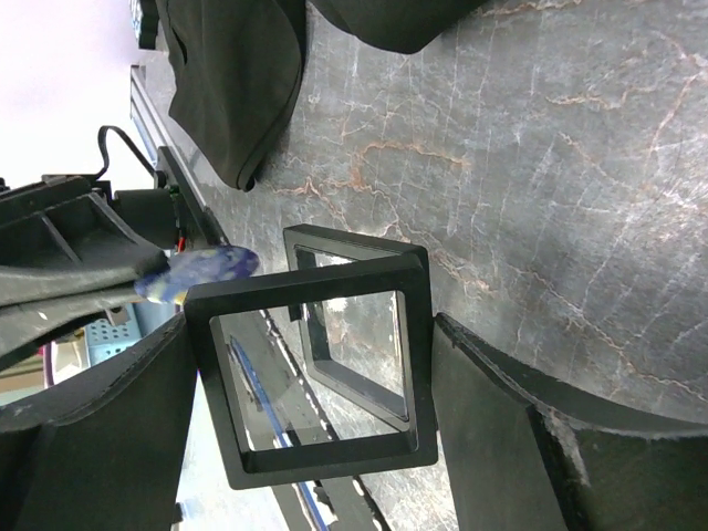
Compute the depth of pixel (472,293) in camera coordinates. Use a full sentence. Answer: Along the camera's viewing axis, pixel (472,293) is 17.6 cm out.
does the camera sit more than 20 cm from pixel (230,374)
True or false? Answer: false
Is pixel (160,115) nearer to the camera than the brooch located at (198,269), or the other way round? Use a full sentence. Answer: Looking at the brooch located at (198,269) and pixel (160,115), the camera sits closer to the brooch located at (198,269).
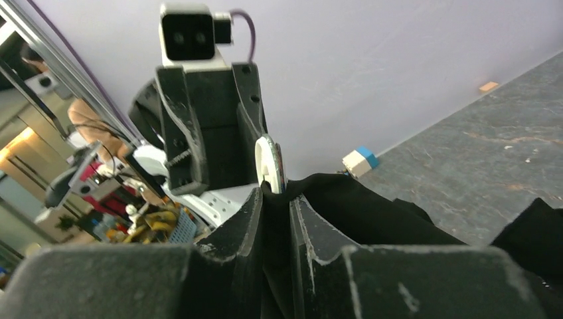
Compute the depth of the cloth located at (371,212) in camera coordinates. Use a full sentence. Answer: Along the camera's viewing axis, the cloth located at (371,212) is 14.1 cm out.
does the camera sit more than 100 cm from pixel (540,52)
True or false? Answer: false
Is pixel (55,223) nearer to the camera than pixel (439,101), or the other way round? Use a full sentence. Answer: Looking at pixel (439,101) and pixel (55,223), the camera sits closer to pixel (439,101).
